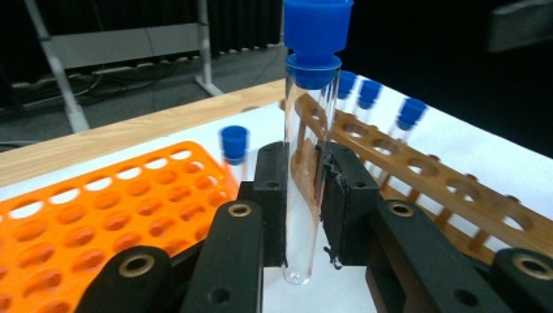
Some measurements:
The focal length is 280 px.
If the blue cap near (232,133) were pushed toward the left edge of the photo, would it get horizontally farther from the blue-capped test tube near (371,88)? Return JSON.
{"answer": "yes"}
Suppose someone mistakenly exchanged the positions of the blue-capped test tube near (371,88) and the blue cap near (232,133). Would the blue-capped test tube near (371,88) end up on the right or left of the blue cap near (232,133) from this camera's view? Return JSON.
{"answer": "left"}
